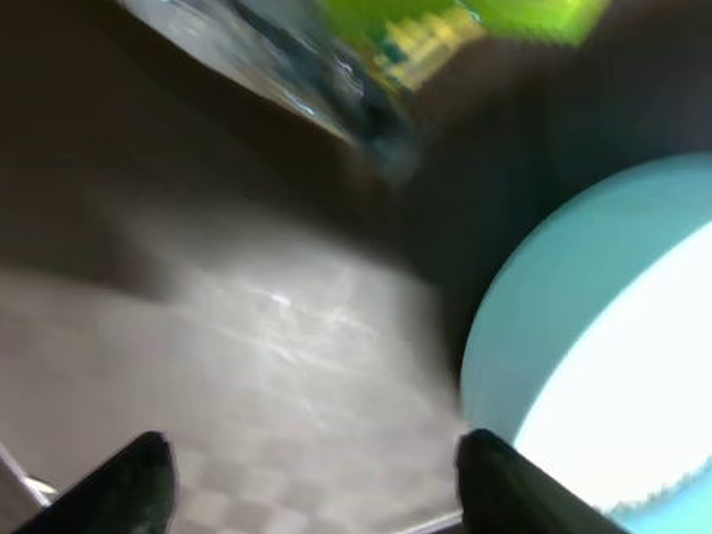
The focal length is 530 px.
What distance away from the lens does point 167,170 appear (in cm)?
11.0

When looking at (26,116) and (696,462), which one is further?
(696,462)

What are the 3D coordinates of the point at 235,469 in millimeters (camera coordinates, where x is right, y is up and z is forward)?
(-34, -57, 145)

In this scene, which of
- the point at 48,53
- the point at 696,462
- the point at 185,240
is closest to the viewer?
the point at 48,53

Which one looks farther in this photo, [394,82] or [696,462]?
[696,462]

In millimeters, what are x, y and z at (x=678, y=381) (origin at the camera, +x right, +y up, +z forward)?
(88, -31, 151)

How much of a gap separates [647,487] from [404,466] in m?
0.07

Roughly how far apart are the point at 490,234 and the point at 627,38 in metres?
0.05

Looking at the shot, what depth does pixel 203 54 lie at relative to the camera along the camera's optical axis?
102 millimetres

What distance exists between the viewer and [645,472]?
16.0cm

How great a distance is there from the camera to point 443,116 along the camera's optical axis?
0.384 ft

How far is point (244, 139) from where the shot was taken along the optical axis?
11.0cm

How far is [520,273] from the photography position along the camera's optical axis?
0.13 meters

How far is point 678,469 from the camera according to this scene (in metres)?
0.16

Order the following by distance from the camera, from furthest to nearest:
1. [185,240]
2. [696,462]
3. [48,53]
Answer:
[696,462] > [185,240] > [48,53]

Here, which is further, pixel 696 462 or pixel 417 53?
pixel 696 462

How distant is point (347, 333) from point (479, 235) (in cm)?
4.0

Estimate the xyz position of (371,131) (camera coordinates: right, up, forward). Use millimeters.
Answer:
(3, 29, 115)

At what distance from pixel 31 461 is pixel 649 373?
0.543ft

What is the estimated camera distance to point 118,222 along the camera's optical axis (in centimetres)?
11.2

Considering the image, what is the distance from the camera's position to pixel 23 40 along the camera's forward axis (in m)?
0.09

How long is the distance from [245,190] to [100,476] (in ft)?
0.21

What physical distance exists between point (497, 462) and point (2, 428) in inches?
4.70
